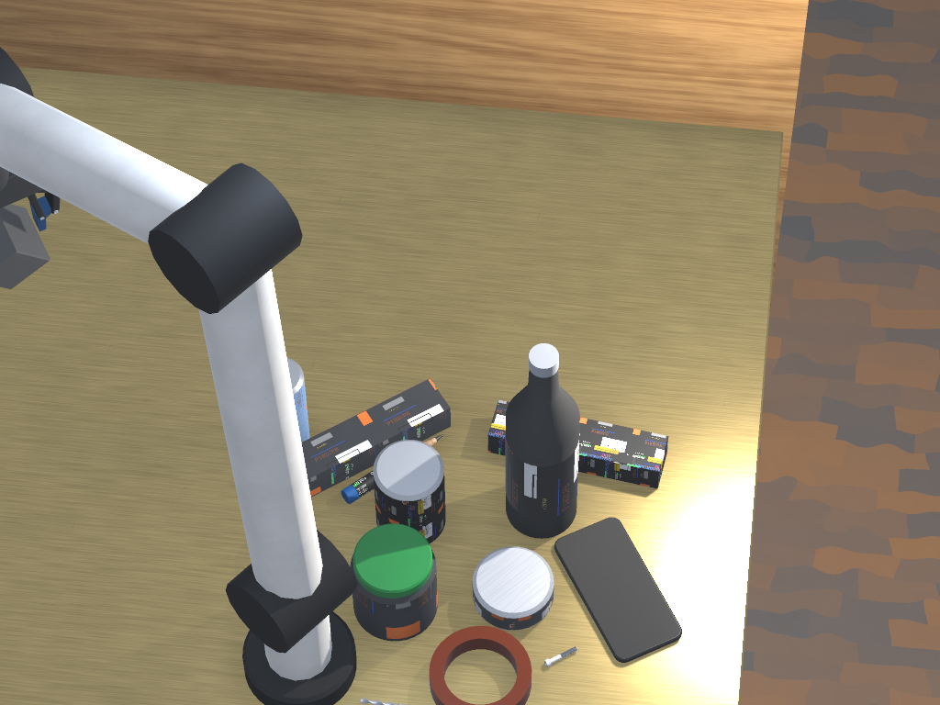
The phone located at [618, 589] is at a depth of 342 cm.
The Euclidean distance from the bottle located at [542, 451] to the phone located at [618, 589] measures 20 cm.
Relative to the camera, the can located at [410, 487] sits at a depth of 337 cm.
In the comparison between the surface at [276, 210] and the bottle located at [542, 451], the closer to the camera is the surface at [276, 210].
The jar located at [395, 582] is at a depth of 332 cm.
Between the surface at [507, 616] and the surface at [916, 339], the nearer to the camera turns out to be the surface at [507, 616].
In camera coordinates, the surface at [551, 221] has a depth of 368 cm.
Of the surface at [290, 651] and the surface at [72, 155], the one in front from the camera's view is the surface at [72, 155].
